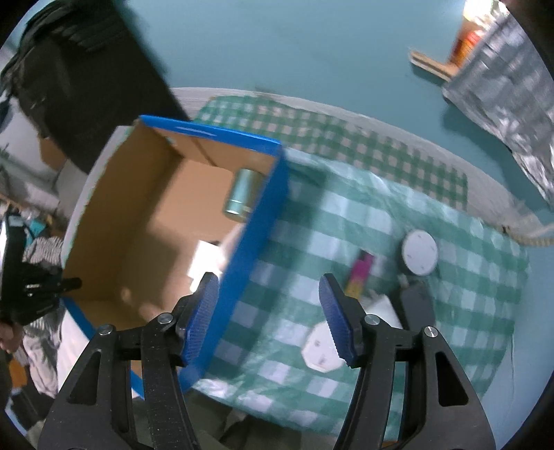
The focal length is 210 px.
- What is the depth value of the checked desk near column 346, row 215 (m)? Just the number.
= 0.274
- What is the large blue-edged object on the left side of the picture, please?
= Box
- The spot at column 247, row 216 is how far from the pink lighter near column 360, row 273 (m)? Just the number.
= 0.156
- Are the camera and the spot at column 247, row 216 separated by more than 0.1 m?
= yes
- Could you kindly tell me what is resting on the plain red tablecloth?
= The tablecloth isn't plain red; it has a green and white checked pattern, with several small items on it.
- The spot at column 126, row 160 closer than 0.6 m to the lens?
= yes
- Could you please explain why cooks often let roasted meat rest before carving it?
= Resting lets the juices settle back through the meat, so less is lost when it is cut.
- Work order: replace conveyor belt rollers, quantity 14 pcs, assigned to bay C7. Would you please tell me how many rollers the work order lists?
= 14 pcs
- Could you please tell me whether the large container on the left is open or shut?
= Open
